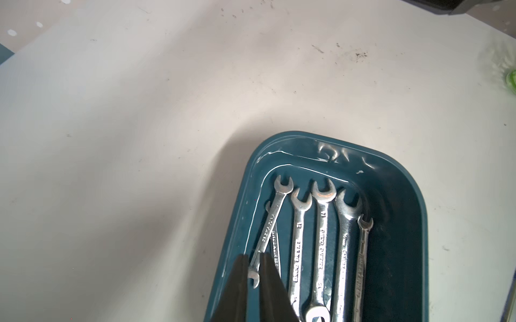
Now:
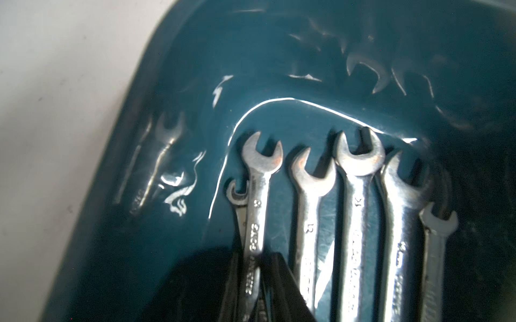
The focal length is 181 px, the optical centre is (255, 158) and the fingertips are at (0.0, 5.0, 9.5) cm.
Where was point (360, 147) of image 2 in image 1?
[325, 187]
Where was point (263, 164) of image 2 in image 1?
[283, 190]
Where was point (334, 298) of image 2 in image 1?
[313, 262]
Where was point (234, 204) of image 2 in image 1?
[267, 211]
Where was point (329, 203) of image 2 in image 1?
[309, 214]
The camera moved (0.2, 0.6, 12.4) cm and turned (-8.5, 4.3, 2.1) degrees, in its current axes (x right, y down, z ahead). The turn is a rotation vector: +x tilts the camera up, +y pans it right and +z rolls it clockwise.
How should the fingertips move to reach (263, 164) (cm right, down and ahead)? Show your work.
In image 1: (283, 190)
Lens distortion: small
Without the rotation = (283, 190) rotated by (8.5, -4.3, -2.1) degrees = (270, 162)
Parallax in x = 270 − 263 = 7 px, too small to triangulate
Depth ≈ 9.7 cm
Right of the camera = (x − centre x) × depth ÷ focal length = (263 − 255) × 9.7 ÷ 181 = 0.4 cm
Down from the camera = (y − centre y) × depth ÷ focal length = (164 − 158) × 9.7 ÷ 181 = 0.3 cm
Offset = (right, down, depth) − fingertips = (0.4, 0.3, 9.7) − (0.0, 5.0, 9.5) = (0.4, -4.7, 0.2) cm
Between the fingers? no
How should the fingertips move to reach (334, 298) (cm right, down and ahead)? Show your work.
In image 1: (313, 262)
Lens distortion: small
Without the rotation = (313, 262) rotated by (8.5, -4.3, -2.1) degrees = (298, 225)
Parallax in y = 225 − 298 = -73 px
Pixels from centre = 225 − 158 = 67 px
Depth = (focal length × move down − pixels from centre × move ahead) ÷ parallax = (181 × 0.6 − 67 × 12.4) ÷ (-73) = (108.6 − 830.8) ÷ (-73) = -722.2 ÷ (-73) = 9.9 cm
Right of the camera ≈ 4.4 cm
Down from the camera ≈ 7.2 cm
Offset = (right, down, depth) − fingertips = (4.4, 7.2, 9.9) − (0.0, 5.0, 9.5) = (4.4, 2.2, 0.4) cm
Between the fingers? no
